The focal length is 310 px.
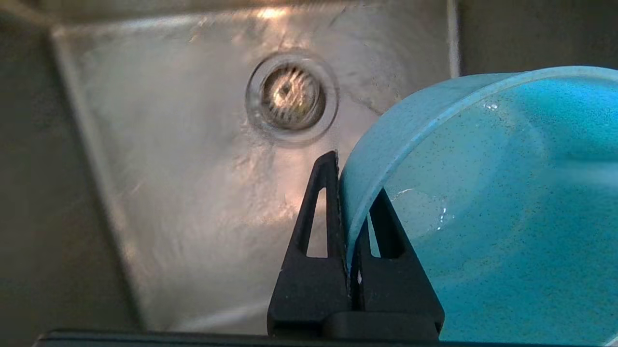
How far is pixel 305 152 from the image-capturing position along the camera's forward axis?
0.408 m

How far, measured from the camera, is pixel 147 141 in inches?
13.76

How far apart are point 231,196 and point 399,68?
28.2cm

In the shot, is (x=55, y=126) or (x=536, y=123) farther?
(x=55, y=126)

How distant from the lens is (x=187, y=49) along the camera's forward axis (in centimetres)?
34.2

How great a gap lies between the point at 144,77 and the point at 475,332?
1.209ft

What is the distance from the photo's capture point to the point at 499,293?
5.73 inches

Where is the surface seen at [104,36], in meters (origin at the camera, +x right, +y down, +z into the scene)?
(-0.206, -0.147, 0.311)

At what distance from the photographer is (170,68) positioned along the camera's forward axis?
341mm

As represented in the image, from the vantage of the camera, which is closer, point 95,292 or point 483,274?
point 483,274

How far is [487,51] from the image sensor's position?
0.377m

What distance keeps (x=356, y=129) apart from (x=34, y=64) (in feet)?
1.104

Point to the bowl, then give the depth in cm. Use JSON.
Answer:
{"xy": [487, 202], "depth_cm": 15.4}

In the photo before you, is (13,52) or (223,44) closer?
(13,52)

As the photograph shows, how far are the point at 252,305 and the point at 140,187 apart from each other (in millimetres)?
212

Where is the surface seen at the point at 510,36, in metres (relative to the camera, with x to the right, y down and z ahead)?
(0.229, -0.164, 0.346)

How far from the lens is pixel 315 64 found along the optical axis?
38.7cm

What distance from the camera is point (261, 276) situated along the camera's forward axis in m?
0.421
